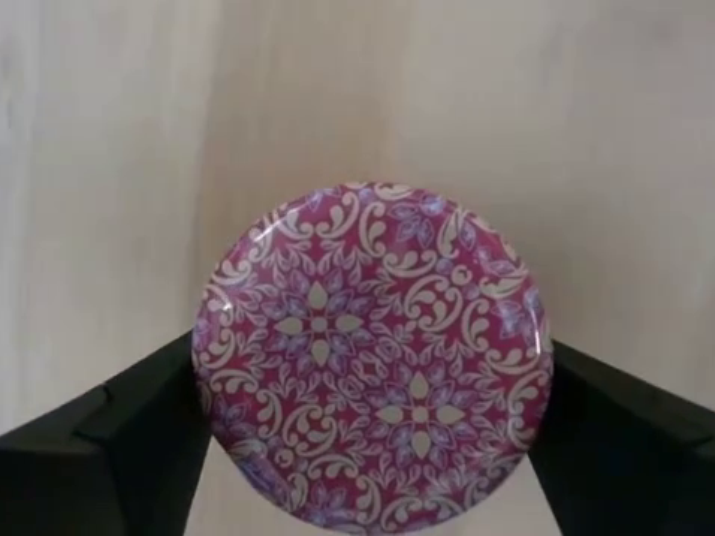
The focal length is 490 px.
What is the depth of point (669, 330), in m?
0.12
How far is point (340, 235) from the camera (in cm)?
7.7
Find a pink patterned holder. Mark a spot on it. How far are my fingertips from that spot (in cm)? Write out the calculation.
Where the fingertips would meet: at (367, 347), depth ≈ 10.9 cm
Pink patterned holder: at (374, 349), depth ≈ 7.8 cm
Ahead = object depth - fingertip depth = 7.8 - 10.9 = -3.1 cm
Right of the fingertips ≈ -0.2 cm
Down from the fingertips ≈ -0.5 cm
Total distance = sqrt(ahead^2 + right^2 + down^2) = sqrt((-3.1)^2 + (-0.2)^2 + (-0.5)^2) = 3.1 cm
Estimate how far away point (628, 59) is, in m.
0.11
